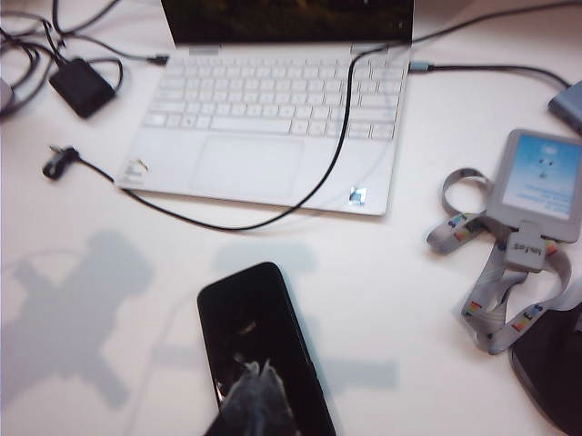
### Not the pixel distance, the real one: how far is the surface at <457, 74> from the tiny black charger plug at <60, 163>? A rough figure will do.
0.46 m

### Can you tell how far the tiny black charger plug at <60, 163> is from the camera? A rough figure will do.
0.49 m

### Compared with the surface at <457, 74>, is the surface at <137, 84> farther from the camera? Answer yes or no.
Yes

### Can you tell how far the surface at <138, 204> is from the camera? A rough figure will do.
0.45 m

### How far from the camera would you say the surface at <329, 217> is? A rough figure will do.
0.39 m

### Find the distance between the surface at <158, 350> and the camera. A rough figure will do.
0.37 m

